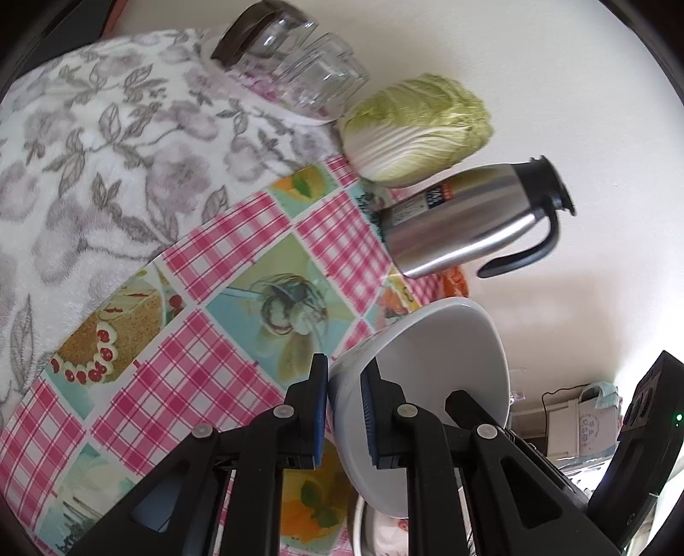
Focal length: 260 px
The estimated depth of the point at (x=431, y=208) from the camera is 13in.
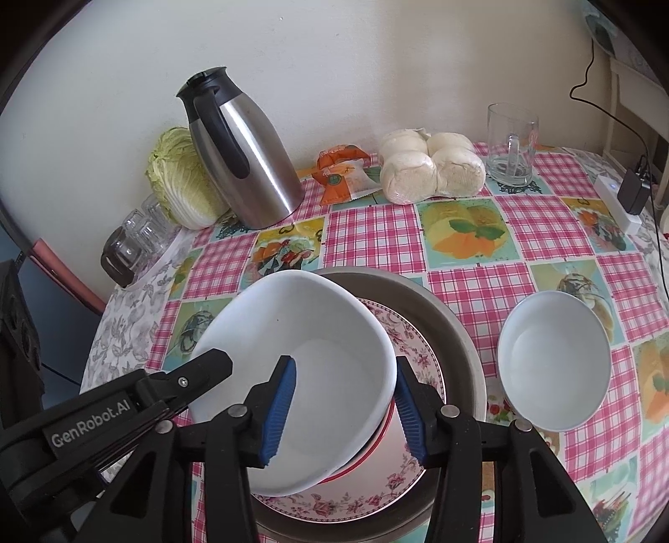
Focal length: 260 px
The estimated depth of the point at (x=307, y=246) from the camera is 14in.
